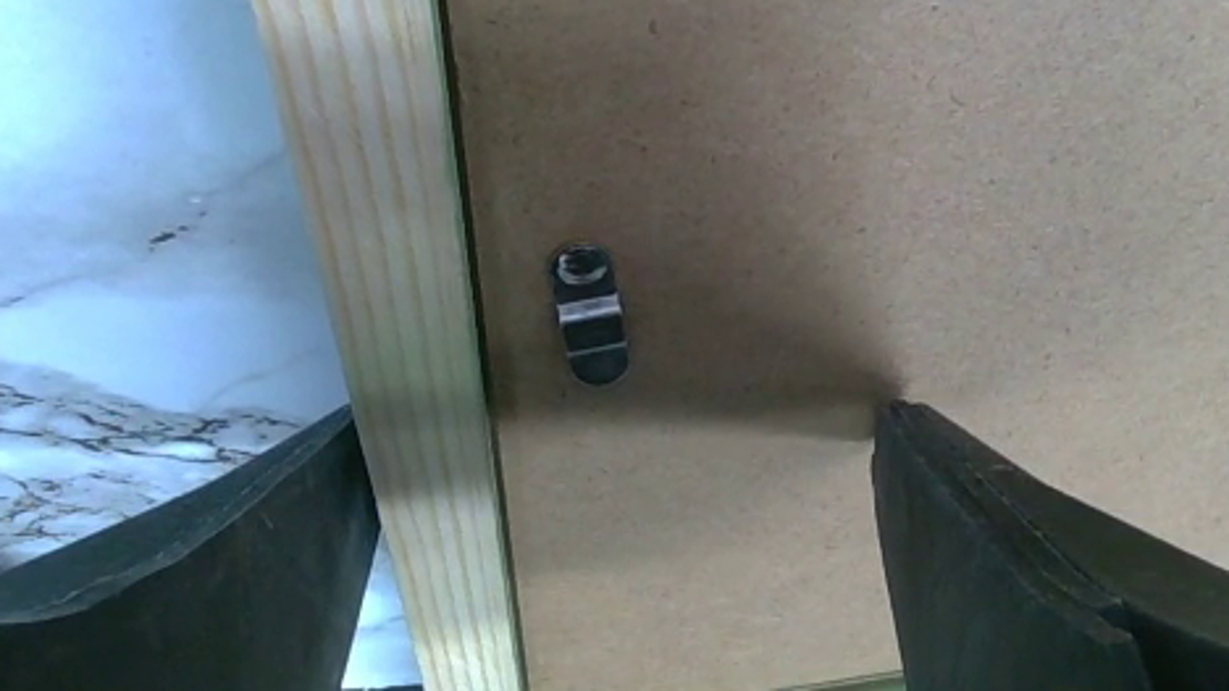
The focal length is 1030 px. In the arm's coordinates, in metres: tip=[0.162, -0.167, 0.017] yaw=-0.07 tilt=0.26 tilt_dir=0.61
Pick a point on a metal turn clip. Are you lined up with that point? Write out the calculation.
Metal turn clip: pixel (592, 316)
Where the gripper would land: (637, 428)
Gap right in the image ≈ -0.006 m
Gap up in the image ≈ 0.025 m
Image right, in the arm's axes = (cos(yaw), sin(yaw)) = (cos(-0.07), sin(-0.07)) = (0.998, -0.070)
Image up, in the arm's axes = (-sin(yaw), cos(yaw)) = (0.070, 0.998)
Move = gap right × image right + gap up × image up = -0.006 × (0.998, -0.070) + 0.025 × (0.070, 0.998) = (-0.004, 0.025) m
New position = tip + move = (0.162, -0.167) + (-0.004, 0.025) = (0.158, -0.142) m
Distance to move = √((-0.004)² + 0.025²) = 0.025 m
Lined up (within 0.02 m)? 0.025 ≥ 0.02, so no
